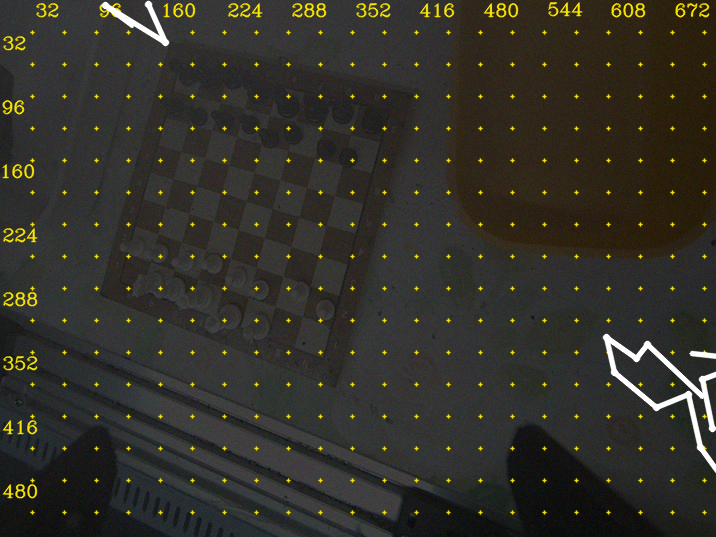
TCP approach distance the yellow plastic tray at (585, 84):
273 mm
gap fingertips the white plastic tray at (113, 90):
394 mm
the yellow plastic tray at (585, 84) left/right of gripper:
right
